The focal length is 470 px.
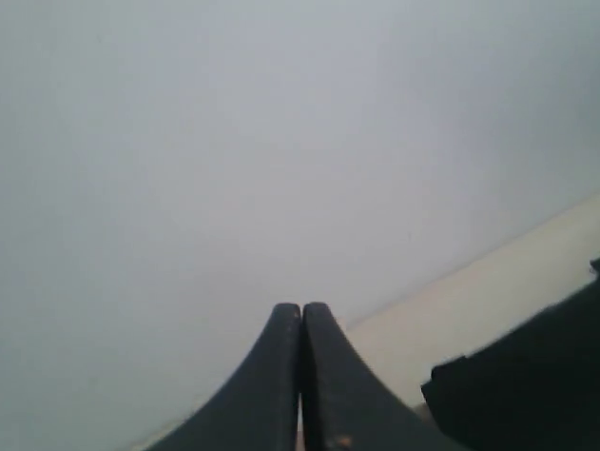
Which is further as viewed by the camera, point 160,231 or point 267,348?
point 160,231

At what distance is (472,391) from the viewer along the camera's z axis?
0.361 m

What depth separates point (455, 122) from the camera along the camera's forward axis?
0.647 metres

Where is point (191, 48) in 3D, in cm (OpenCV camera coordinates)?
(-14.2, -23.3, 61.0)

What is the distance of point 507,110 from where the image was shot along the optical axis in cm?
64.3

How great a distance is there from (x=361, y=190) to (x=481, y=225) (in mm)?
185

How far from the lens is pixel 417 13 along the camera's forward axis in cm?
60.1

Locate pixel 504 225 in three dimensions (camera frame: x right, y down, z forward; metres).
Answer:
(0.300, -0.001, 0.693)

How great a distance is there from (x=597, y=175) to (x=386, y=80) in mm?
334

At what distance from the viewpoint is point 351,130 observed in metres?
0.651

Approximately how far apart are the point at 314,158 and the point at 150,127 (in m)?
0.228

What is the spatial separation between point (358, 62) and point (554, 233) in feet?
1.170

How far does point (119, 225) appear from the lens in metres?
0.668

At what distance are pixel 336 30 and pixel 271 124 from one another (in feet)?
0.487

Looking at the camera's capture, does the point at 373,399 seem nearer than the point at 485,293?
Yes

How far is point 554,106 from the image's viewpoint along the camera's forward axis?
64.1cm

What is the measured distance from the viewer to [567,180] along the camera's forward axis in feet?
2.211

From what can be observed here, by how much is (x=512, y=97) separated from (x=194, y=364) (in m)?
0.602

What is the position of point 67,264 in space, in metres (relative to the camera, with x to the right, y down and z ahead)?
(-0.332, 0.056, 0.676)

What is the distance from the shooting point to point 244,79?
0.625m
